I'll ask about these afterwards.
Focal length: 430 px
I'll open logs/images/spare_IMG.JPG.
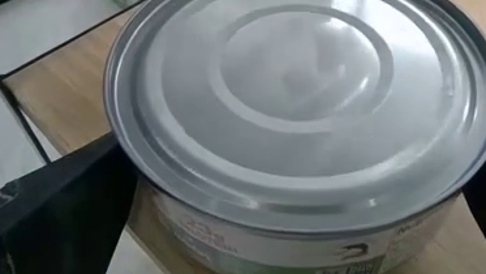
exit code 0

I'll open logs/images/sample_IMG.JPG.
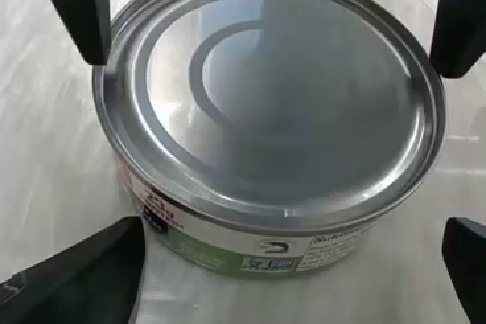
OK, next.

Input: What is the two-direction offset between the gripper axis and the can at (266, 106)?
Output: Approximately 1.0 cm to the left and 3.5 cm up.
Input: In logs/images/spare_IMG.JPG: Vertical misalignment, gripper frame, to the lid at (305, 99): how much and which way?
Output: Moving 1.7 cm up aligns it.
